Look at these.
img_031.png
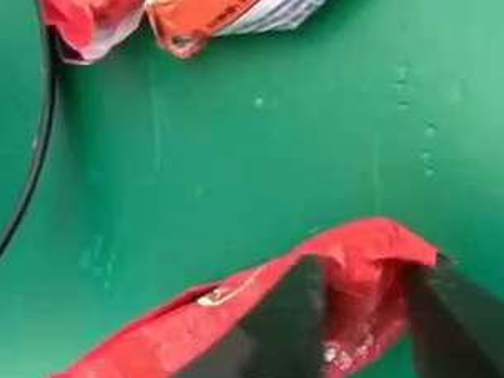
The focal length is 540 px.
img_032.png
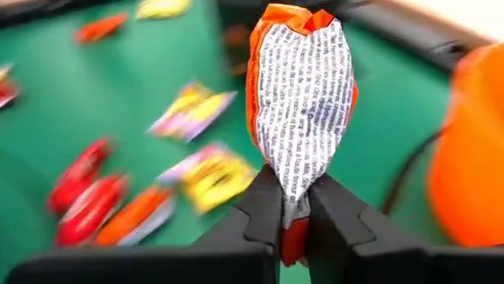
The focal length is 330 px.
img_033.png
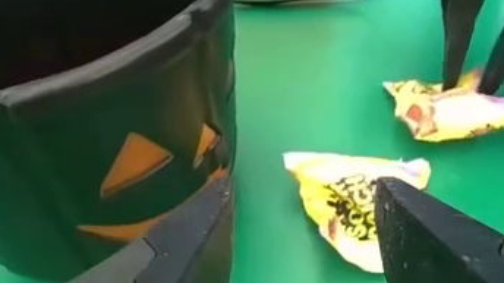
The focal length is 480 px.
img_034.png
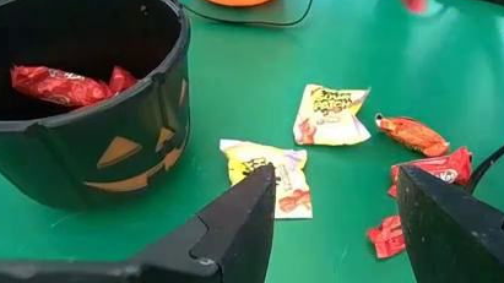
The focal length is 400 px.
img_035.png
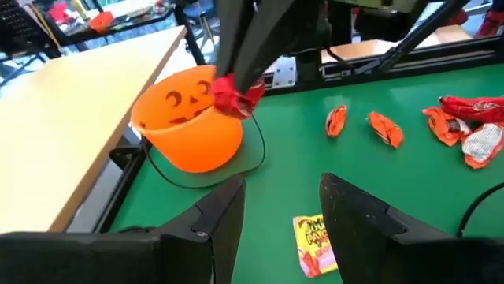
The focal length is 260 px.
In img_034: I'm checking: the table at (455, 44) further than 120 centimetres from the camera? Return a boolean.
false
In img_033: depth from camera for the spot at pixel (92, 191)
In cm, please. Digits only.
17
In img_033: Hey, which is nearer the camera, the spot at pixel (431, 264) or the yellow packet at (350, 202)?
spot at pixel (431, 264)
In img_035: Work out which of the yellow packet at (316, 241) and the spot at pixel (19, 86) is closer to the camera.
yellow packet at (316, 241)
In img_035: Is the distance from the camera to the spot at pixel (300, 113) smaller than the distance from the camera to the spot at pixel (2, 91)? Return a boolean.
true
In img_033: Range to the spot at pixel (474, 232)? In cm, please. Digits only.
8
